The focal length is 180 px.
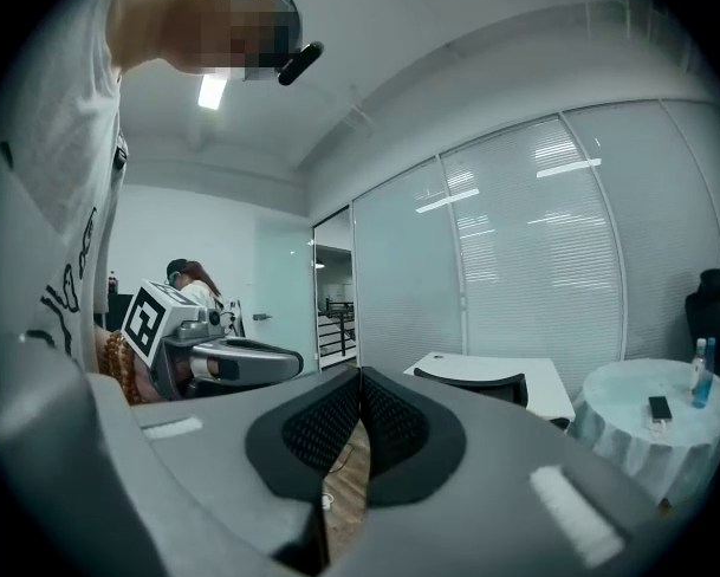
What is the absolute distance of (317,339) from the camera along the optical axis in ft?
9.255

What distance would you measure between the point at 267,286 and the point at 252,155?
2.078 meters

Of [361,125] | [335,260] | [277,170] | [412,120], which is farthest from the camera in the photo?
[335,260]

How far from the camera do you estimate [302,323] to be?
2.654 metres

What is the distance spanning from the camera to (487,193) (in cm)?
107.7

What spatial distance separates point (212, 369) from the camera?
11.5 centimetres

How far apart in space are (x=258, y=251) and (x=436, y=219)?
222.6cm

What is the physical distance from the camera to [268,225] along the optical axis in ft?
7.740

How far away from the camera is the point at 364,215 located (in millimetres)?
1987

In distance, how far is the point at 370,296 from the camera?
1.921m

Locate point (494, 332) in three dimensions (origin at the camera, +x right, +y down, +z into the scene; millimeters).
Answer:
(960, 324, 1078)

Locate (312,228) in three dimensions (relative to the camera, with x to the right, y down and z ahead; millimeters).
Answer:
(-785, -985, 2822)

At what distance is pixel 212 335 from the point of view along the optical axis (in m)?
0.161

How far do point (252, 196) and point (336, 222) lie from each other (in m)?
1.360

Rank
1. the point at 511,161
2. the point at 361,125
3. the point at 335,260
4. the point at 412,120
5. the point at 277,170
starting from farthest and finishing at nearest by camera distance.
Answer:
the point at 335,260
the point at 277,170
the point at 361,125
the point at 412,120
the point at 511,161

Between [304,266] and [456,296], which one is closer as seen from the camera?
[456,296]

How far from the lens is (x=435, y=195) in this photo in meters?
1.390

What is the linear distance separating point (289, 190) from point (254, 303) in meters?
1.839

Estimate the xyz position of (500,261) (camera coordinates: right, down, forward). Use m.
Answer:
(0.989, -0.183, 1.052)

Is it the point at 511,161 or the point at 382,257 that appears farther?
the point at 382,257

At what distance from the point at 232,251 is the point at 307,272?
114.3 cm

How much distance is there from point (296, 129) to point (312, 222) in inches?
56.49

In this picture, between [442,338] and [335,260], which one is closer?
[442,338]
